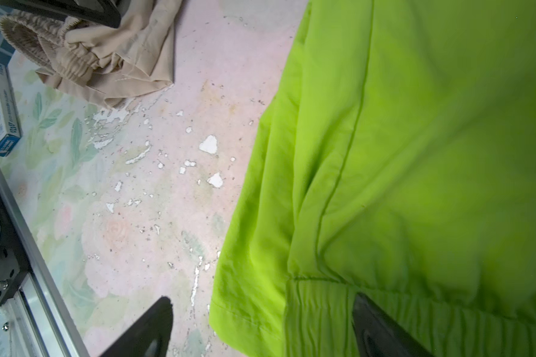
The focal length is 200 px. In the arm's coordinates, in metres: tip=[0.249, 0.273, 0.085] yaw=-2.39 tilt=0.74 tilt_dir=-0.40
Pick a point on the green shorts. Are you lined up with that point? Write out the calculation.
Green shorts: at (404, 157)
Where the gripper would land, going straight down: (280, 280)
Gap right in the picture: about 0.079 m
Gap up in the picture: about 0.071 m
Picture right, in the arm's axes = (cos(yaw), sin(yaw)) = (cos(-2.39), sin(-2.39)) = (-0.731, -0.683)
Picture up, in the arm's axes = (-sin(yaw), cos(yaw)) = (0.683, -0.731)
Move = gap right * picture right + gap up * picture up = 0.079 * (-0.731, -0.683) + 0.071 * (0.683, -0.731) = (-0.009, -0.106) m
Goal = tip + move = (0.249, 0.273) + (-0.009, -0.106) = (0.240, 0.167) m
Length of the move = sqrt((-0.009)^2 + (-0.106)^2) = 0.106 m
Lined up (within 0.02 m)? 0.106 >= 0.02, so no
